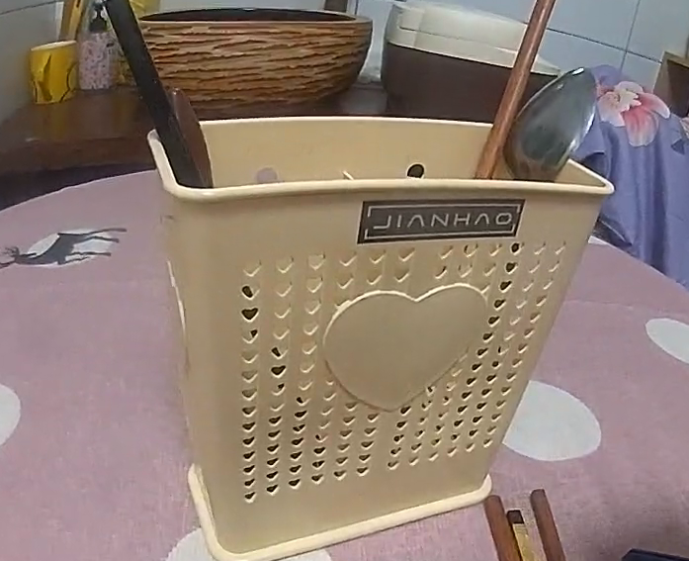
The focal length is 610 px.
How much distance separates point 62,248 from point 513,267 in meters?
0.385

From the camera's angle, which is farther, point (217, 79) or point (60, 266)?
point (217, 79)

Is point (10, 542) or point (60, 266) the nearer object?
point (10, 542)

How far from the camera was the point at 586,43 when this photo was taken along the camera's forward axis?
3.937ft

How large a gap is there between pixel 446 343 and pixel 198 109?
70.3 centimetres

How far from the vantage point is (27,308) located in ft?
1.233

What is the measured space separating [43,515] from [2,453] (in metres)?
0.052

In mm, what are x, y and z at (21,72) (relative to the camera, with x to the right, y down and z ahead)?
(-559, -396, 913)

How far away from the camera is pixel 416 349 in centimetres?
19.4

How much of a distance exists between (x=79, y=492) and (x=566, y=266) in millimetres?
225

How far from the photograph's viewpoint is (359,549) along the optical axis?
231 mm

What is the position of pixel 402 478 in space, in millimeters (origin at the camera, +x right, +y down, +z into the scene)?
(23, 79, 232)

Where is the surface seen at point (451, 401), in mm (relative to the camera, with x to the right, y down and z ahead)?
(39, 44, 218)

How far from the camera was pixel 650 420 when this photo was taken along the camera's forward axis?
1.071 ft

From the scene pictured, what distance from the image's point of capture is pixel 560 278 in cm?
20.2

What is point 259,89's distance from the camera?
2.583ft

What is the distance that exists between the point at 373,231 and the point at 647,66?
4.448 ft

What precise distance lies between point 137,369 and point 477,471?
19.4 cm

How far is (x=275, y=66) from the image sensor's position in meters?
0.771

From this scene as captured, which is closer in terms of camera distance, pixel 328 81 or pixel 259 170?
pixel 259 170

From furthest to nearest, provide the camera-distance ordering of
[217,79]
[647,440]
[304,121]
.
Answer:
[217,79], [647,440], [304,121]

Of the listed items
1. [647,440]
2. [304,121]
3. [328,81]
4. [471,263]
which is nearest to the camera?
[471,263]

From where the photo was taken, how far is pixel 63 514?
0.233 metres
